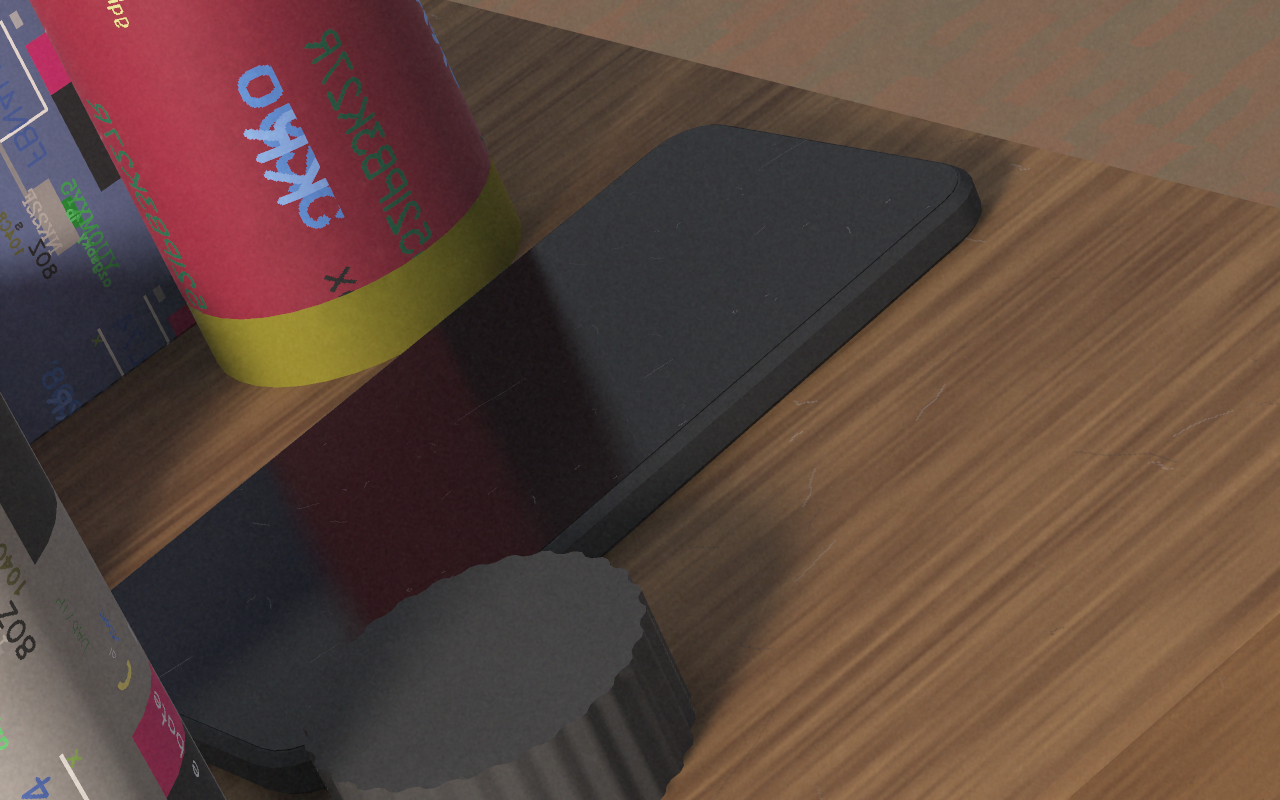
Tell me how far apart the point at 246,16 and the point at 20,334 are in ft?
0.283

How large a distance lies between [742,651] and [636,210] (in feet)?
0.424

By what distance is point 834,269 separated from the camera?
0.618 m

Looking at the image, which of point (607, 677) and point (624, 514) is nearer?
point (607, 677)

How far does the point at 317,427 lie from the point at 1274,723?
0.188 m

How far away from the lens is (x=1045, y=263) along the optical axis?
24.08 inches

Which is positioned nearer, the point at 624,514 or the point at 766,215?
the point at 624,514

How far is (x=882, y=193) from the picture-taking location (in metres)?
0.633

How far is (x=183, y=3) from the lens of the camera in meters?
0.632

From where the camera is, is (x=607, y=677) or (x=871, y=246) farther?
(x=871, y=246)

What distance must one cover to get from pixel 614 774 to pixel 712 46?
5.774 ft

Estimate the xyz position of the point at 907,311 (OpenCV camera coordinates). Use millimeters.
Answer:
(43, -14, 615)

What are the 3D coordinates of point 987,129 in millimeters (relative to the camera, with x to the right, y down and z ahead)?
(187, -145, 2052)

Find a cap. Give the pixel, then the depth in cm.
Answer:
(506,691), 53.1 cm

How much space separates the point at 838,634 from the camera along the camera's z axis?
0.548 meters

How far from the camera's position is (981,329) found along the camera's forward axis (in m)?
0.602

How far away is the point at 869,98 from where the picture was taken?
2133mm

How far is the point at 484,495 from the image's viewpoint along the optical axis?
601 millimetres
